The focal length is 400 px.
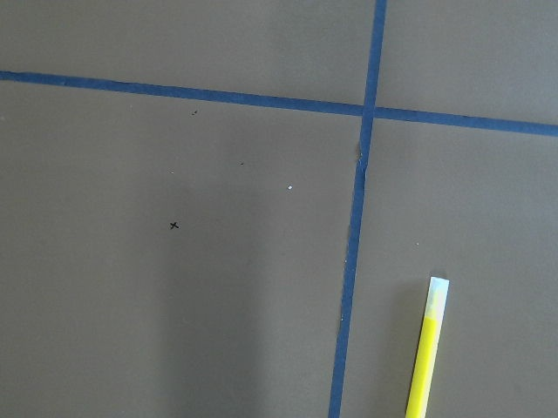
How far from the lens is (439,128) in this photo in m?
0.366

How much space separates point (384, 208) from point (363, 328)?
0.364 ft

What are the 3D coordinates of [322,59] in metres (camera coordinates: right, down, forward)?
(0.039, -0.137, 0.371)

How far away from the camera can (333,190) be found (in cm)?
36.9

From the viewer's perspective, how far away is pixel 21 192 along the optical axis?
380 millimetres

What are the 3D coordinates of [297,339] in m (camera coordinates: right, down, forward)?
(0.016, 0.120, 0.368)

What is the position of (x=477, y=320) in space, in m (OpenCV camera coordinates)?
(0.177, 0.101, 0.362)

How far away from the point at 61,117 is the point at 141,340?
0.222m

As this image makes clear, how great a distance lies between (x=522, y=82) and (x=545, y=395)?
0.283 meters

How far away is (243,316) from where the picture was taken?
1.215 ft

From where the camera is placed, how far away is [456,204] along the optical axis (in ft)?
1.196

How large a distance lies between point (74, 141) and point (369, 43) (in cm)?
28.9

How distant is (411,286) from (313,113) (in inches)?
7.13

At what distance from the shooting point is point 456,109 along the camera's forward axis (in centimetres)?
36.6

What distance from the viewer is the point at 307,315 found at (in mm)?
368

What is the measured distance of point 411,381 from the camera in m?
0.363

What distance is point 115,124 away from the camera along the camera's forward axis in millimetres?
378

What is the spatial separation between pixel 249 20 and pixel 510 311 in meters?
0.356
